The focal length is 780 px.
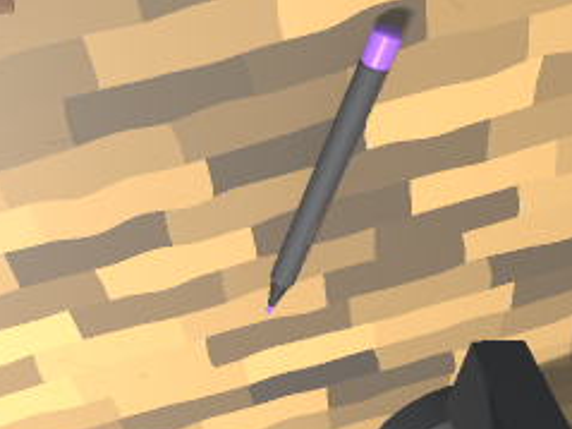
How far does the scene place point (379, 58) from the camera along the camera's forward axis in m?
0.242

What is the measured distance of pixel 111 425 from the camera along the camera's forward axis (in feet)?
1.084

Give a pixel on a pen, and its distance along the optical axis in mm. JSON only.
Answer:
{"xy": [333, 156], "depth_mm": 261}

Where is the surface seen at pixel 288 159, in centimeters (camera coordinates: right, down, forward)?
(0.0, -1.9, 26.8)

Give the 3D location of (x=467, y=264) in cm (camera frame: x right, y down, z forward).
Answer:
(7.2, 2.0, 32.6)

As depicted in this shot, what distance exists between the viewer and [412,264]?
0.318 meters

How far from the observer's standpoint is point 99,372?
0.308m

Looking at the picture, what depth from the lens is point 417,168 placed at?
0.287 m

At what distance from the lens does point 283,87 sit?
0.250 metres

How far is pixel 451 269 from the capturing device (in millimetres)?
326

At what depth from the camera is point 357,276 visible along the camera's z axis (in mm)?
313
